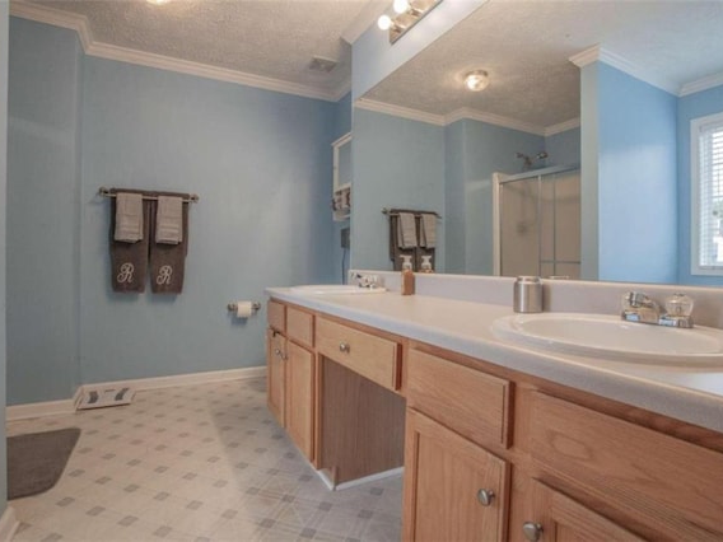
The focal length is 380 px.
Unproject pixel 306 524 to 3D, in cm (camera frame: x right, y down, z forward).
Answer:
(-19, 86, 131)

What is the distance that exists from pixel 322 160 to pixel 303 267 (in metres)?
0.92

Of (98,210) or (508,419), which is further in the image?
(98,210)

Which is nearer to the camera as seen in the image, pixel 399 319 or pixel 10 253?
pixel 399 319

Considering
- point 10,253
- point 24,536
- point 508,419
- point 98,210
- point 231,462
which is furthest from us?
point 98,210

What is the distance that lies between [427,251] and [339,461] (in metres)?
0.97

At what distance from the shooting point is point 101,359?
260cm

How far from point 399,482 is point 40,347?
7.17 ft

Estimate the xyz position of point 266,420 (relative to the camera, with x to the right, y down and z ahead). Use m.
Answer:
(-0.55, 0.86, 2.21)

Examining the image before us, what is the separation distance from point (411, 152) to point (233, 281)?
70.9 inches

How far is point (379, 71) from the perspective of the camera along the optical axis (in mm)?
2075

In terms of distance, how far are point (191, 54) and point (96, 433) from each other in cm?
246

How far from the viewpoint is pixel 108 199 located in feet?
8.49

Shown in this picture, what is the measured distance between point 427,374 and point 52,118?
2662 mm

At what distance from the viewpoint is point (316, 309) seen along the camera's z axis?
1.47 metres

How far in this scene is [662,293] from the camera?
0.89 meters

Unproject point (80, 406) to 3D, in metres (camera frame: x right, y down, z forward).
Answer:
(-1.70, 0.82, 2.33)

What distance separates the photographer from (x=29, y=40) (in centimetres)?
221

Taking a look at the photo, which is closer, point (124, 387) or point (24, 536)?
point (24, 536)

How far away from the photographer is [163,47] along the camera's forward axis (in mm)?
2605

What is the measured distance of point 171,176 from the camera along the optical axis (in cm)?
276

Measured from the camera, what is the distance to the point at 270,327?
203 centimetres

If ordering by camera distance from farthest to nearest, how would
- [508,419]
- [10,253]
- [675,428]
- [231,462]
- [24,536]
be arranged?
[10,253], [231,462], [24,536], [508,419], [675,428]
